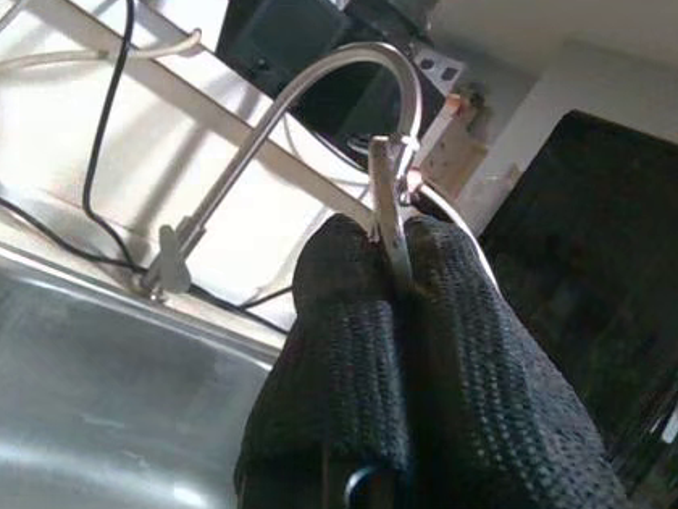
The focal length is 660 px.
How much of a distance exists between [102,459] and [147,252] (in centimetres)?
21.6

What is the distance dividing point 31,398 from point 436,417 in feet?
2.036

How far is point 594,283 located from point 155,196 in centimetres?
49.0

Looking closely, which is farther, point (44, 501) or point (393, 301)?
point (44, 501)

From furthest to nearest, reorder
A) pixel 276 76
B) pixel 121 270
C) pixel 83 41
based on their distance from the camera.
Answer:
1. pixel 276 76
2. pixel 121 270
3. pixel 83 41

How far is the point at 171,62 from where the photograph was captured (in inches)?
23.82

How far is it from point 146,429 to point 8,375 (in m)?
0.166

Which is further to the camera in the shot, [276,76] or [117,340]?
[276,76]

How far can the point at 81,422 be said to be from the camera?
645mm

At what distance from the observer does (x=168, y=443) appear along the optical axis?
0.717 metres

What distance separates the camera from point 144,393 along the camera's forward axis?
67.3 cm

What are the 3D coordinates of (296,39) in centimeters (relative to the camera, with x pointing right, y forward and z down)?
(-5.3, 79.1, -26.5)

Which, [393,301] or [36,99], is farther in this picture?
[36,99]

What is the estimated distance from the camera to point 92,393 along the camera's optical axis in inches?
25.10

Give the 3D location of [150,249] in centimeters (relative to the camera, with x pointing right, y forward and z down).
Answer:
(-20.6, 71.2, -0.5)

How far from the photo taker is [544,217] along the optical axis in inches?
30.94

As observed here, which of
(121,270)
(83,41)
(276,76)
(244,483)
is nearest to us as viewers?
(244,483)

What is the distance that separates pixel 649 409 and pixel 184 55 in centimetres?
57.8

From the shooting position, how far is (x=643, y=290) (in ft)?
2.266

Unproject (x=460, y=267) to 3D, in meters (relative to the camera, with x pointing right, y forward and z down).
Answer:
(0.014, 0.077, 0.002)

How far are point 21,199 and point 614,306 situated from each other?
61.3 cm

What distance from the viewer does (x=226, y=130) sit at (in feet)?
2.305

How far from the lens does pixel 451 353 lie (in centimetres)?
6.5
